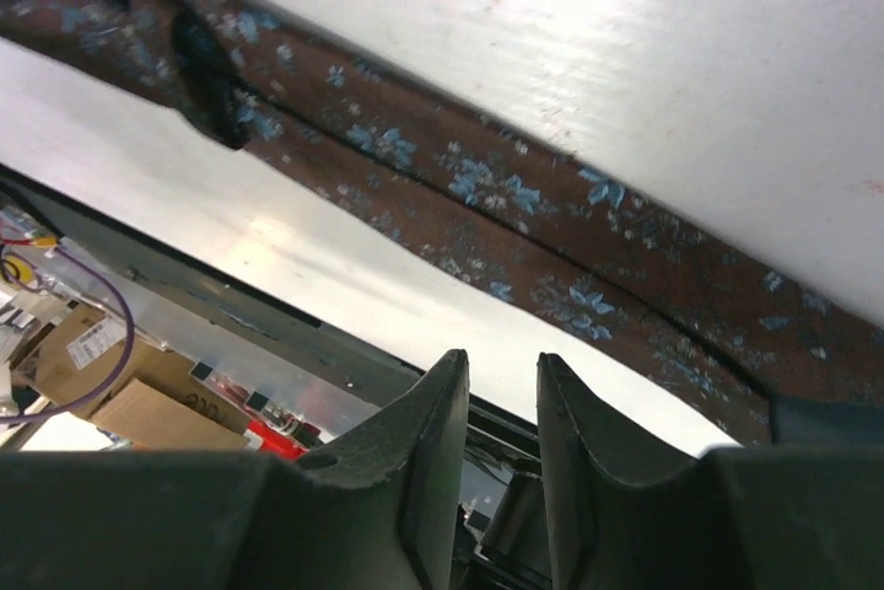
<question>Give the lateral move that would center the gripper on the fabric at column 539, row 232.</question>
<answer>right by 0.01 m</answer>
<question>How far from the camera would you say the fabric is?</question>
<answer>0.15 m</answer>
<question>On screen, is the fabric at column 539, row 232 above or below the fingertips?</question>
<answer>above</answer>
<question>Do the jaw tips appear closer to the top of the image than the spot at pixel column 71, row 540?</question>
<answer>yes</answer>
